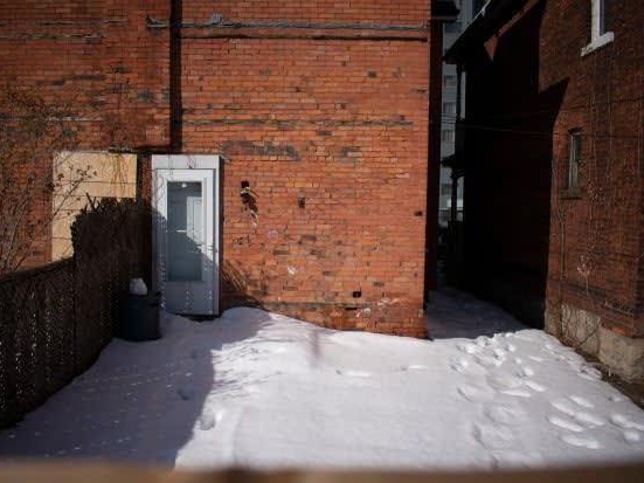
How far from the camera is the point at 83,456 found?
3.63 metres

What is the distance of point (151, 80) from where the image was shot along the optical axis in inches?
281

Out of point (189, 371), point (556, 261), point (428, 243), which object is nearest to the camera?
point (189, 371)

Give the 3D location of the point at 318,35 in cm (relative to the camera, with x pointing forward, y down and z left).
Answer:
(711, -314, 6)

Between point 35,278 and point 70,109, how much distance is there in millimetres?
4109

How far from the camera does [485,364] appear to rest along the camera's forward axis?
21.6 feet

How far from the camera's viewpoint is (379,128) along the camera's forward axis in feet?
23.4

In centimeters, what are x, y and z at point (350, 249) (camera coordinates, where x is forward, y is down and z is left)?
(715, 12, -43)

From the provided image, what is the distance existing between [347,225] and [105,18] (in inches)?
196

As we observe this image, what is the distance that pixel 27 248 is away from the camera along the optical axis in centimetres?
706

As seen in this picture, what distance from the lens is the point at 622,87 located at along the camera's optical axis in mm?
7396

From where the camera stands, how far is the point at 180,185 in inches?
286

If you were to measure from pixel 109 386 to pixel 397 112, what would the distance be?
5.38 metres

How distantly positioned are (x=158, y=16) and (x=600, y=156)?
24.8 ft

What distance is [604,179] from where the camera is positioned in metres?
7.88

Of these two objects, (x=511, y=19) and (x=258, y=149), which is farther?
(x=511, y=19)

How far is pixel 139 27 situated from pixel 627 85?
757 centimetres

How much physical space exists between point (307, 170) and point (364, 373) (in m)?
3.16

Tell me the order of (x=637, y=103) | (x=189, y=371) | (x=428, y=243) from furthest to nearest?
(x=428, y=243), (x=637, y=103), (x=189, y=371)

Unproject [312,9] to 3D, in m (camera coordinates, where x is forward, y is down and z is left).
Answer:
(7.13, -3.55, 0.15)

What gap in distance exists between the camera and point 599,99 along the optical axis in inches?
316

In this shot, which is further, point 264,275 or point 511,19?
point 511,19

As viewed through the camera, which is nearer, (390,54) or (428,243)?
(390,54)
